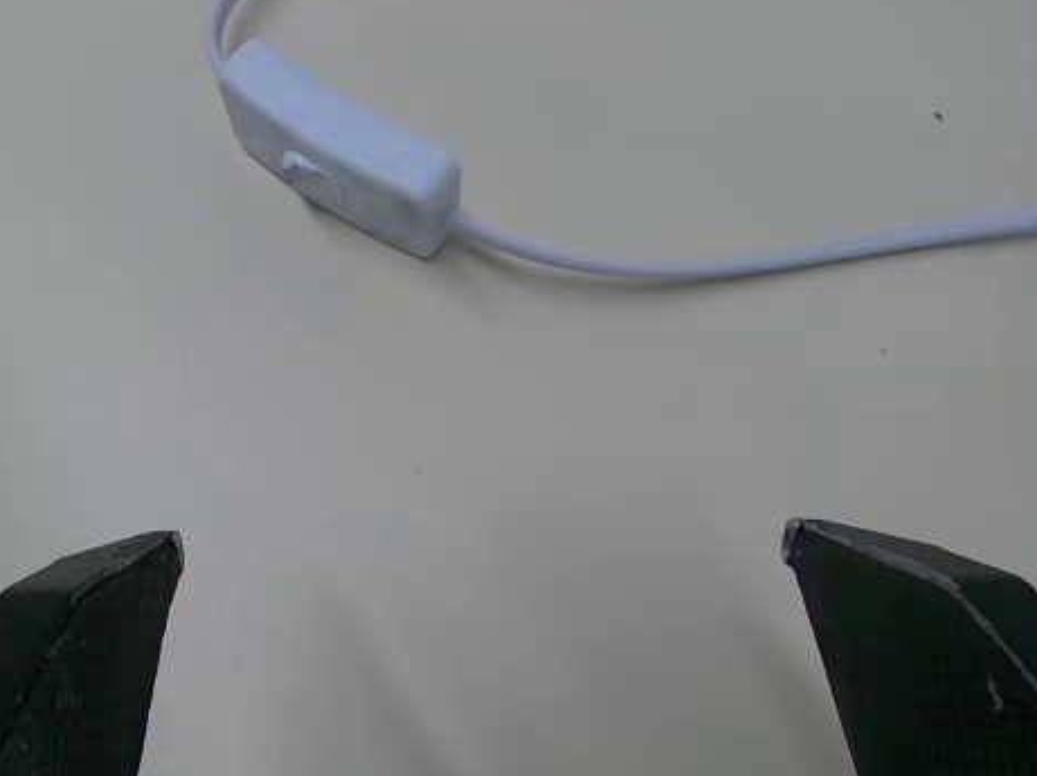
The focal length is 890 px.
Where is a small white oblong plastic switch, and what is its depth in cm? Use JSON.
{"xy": [331, 149], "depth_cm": 17.9}
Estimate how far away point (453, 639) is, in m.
0.166
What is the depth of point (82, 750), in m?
0.073
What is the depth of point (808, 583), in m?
0.099
